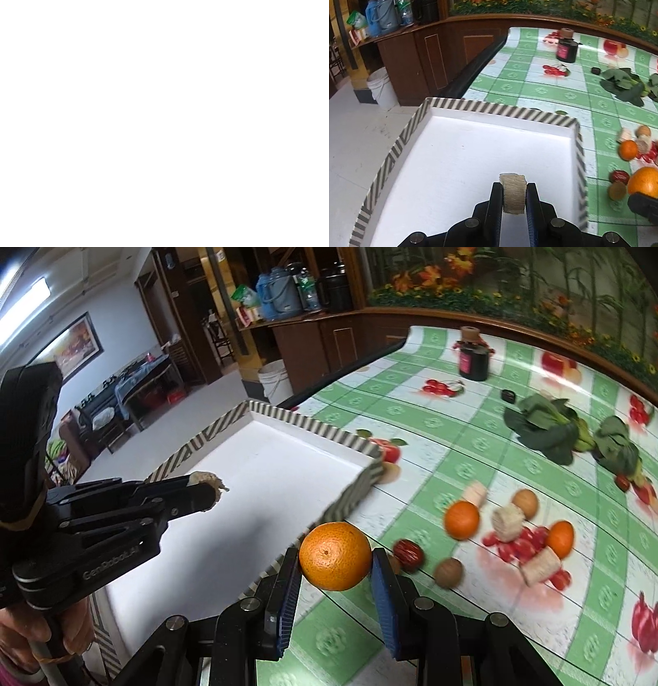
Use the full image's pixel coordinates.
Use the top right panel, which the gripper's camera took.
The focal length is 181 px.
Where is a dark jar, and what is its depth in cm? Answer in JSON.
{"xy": [566, 50], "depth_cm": 40.8}
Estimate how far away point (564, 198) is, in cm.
19.6
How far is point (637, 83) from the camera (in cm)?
33.4
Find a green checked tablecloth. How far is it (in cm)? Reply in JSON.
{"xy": [544, 92], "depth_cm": 33.4}
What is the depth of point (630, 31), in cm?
89.7
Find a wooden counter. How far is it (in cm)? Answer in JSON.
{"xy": [433, 48], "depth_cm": 112.1}
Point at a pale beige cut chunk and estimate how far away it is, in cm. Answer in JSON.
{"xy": [513, 196], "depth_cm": 11.7}
